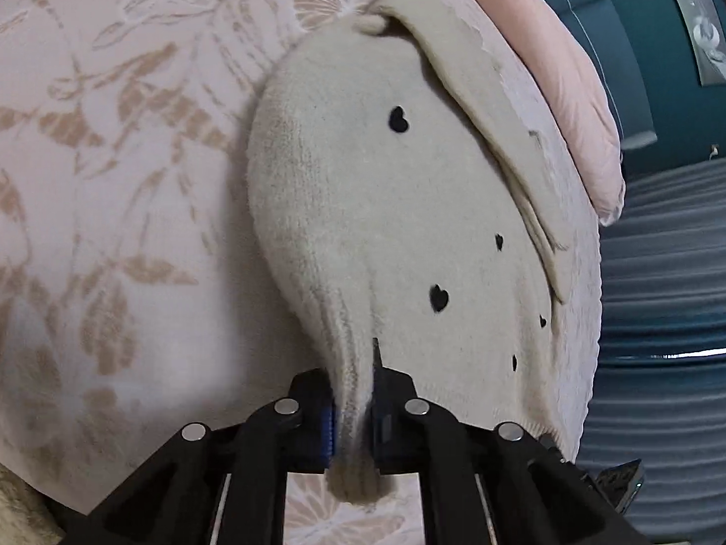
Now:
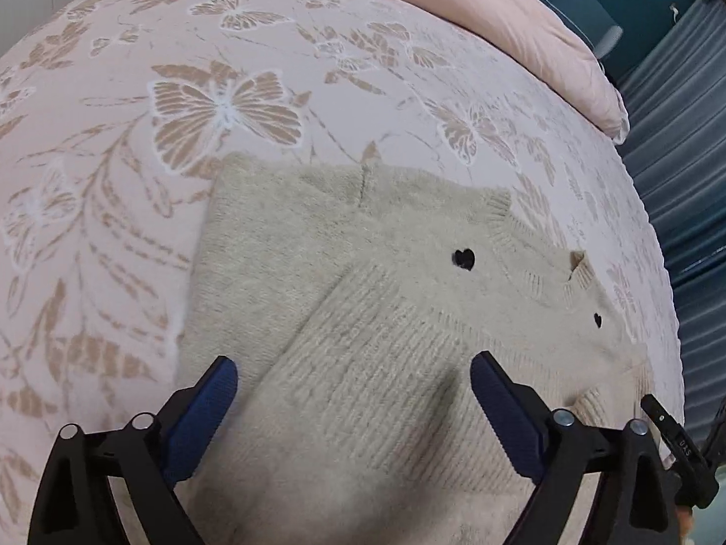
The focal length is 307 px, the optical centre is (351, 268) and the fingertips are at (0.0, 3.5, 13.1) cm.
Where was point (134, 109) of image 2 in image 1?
out of view
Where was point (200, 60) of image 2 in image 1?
out of view
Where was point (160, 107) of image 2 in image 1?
out of view
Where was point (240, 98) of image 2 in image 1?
[359, 13]
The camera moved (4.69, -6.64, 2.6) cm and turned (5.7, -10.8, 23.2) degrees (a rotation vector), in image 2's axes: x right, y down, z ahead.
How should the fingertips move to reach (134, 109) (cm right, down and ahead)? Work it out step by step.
In image 1: out of view, so can't triangulate
Depth ~ 15.6 cm
Right of the camera ~ -15.6 cm
Down from the camera ~ -11.4 cm
Offset = (right, down, depth) - fingertips = (-15.6, -11.4, 15.6) - (0.0, 3.5, 13.1) = (-15.6, -14.9, 2.5) cm
If I closed now, would that point be between the fingertips? no
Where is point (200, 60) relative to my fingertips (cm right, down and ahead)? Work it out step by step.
In image 1: out of view, so can't triangulate
Depth ~ 19.8 cm
Right of the camera ~ -13.3 cm
Down from the camera ~ -18.2 cm
Offset = (right, down, depth) - fingertips = (-13.3, -18.2, 19.8) - (0.0, 3.5, 13.1) = (-13.3, -21.7, 6.7) cm
If I closed now, would that point be between the fingertips? no
